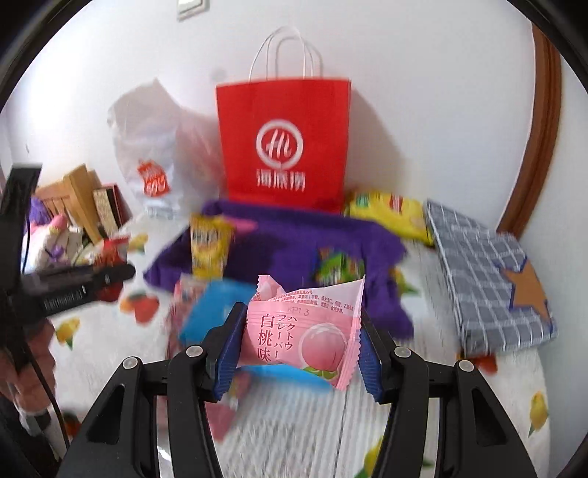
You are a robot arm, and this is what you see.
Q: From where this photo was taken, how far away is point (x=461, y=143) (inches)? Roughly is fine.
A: 14 in
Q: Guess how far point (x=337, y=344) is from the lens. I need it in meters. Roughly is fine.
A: 0.09 m
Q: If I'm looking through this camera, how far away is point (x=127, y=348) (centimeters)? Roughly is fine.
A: 22 cm
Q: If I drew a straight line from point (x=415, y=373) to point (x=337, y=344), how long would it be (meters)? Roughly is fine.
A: 0.04 m
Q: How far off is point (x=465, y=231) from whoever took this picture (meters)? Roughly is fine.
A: 0.39 m
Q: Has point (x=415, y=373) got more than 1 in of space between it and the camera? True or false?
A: true
